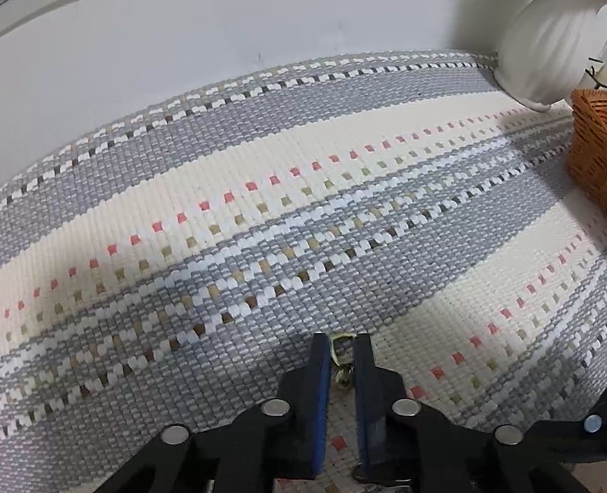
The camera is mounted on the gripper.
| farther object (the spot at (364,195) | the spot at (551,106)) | The spot at (551,106). |
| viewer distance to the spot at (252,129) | 18.5cm. |
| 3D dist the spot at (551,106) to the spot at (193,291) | 39.2cm. |
